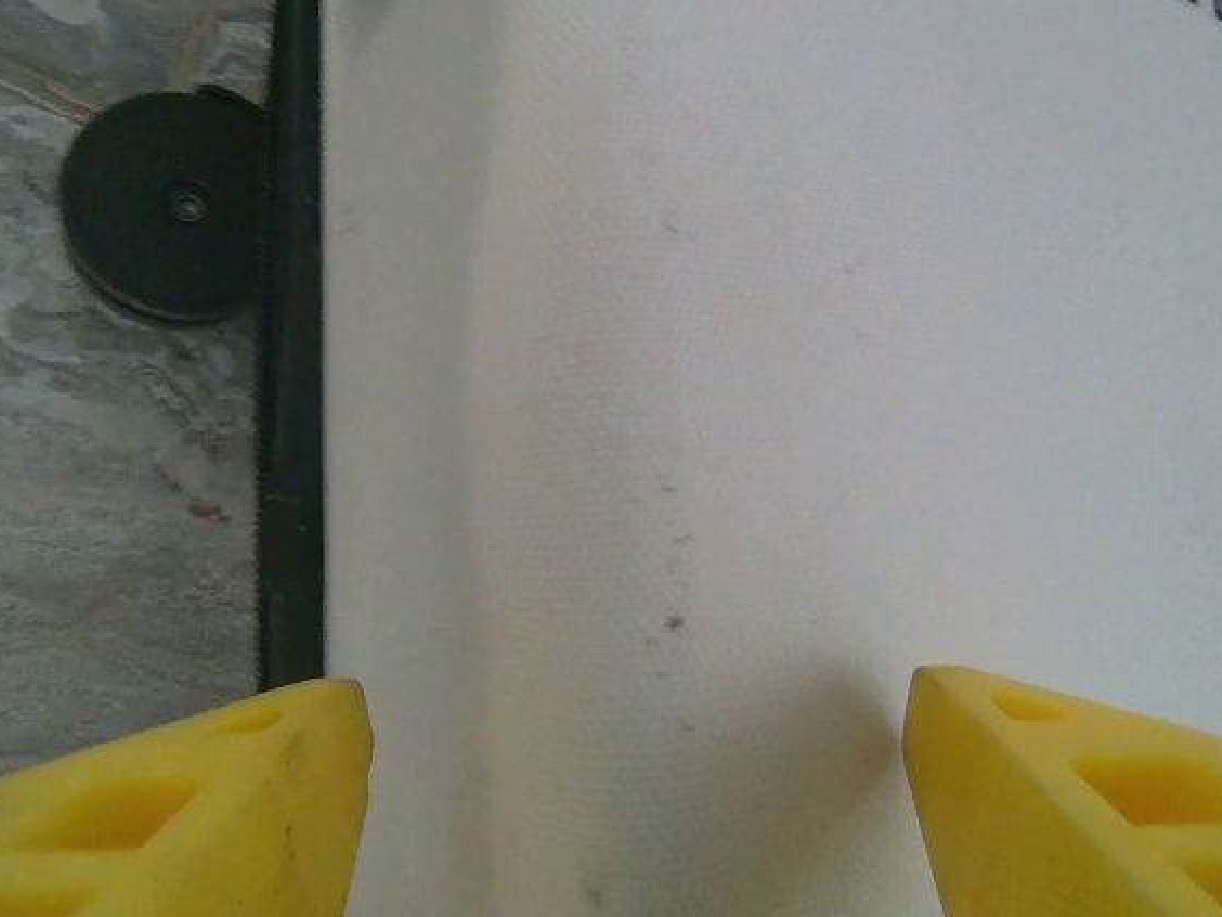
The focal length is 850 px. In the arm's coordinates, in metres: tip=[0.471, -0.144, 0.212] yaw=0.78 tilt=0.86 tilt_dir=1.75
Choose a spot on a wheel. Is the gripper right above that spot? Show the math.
Wheel: pixel (167, 207)
Going straight down, the gripper lands at: (631, 718)
Offset right in the picture ≈ -0.044 m
Offset up in the picture ≈ 0.110 m
Picture right, in the arm's axes = (cos(yaw), sin(yaw)) = (cos(0.78), sin(0.78)) = (0.711, 0.703)
Picture up, in the arm's axes = (-sin(yaw), cos(yaw)) = (-0.703, 0.711)
Move = offset right × picture right + offset up × picture up = -0.044 × (0.711, 0.703) + 0.110 × (-0.703, 0.711) = (-0.109, 0.047) m
Goal = tip + move = (0.471, -0.144) + (-0.109, 0.047) = (0.362, -0.097) m
Distance to move = √((-0.109)² + 0.047²) = 0.119 m
Lined up (within 0.02 m)? 0.119 ≥ 0.02, so no
